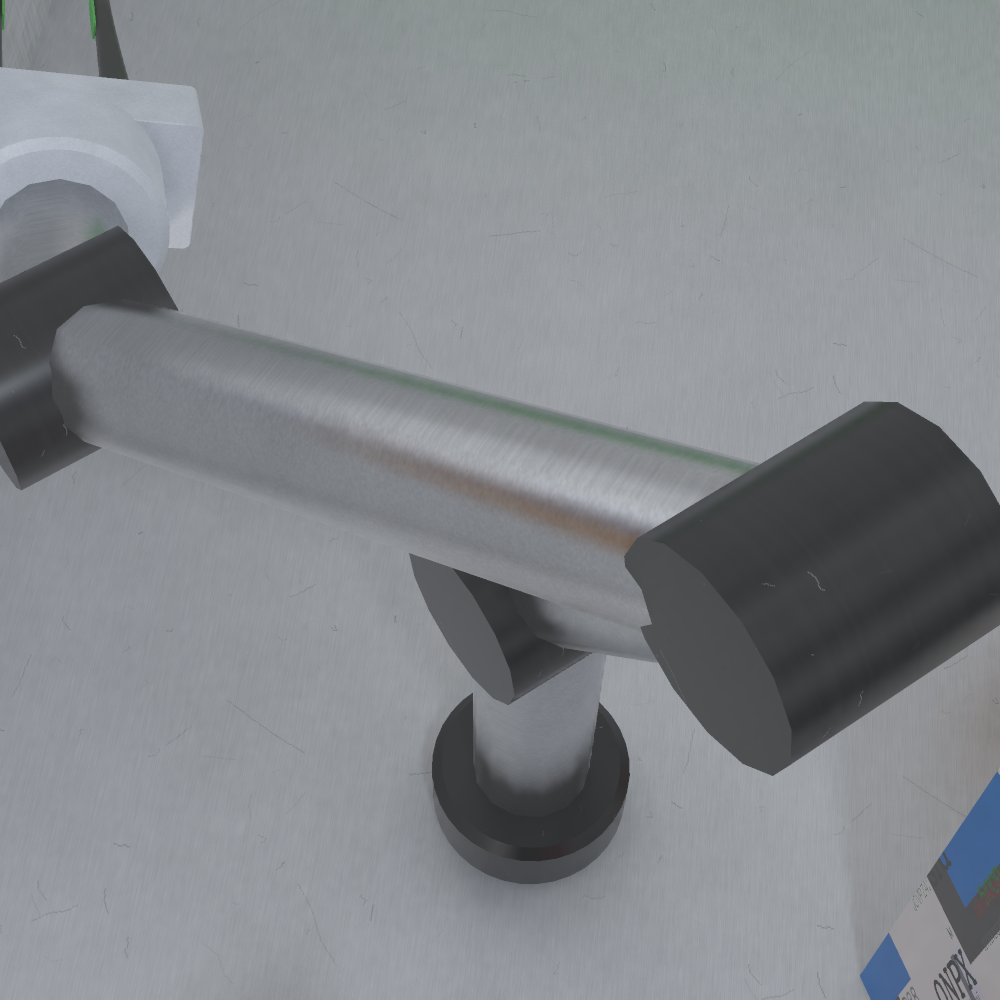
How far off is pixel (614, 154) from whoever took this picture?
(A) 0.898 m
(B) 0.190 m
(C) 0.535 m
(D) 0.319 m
A
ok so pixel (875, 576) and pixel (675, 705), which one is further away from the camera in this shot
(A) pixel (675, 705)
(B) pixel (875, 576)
A
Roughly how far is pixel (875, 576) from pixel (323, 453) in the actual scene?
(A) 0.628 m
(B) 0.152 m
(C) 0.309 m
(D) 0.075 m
B
